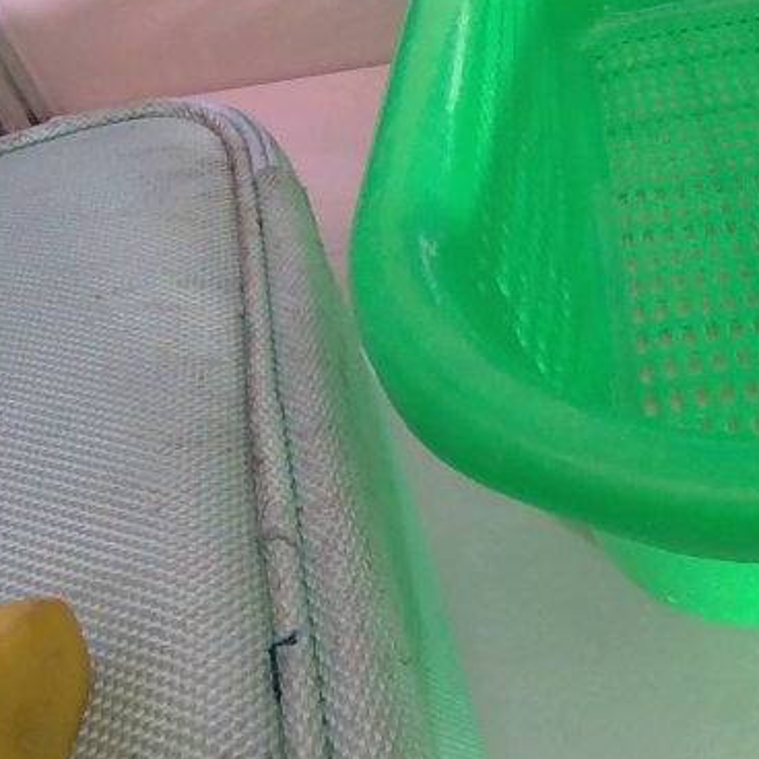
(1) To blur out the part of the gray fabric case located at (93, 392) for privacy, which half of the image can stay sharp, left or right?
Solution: right
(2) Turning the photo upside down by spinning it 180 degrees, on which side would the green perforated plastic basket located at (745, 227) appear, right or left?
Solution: left
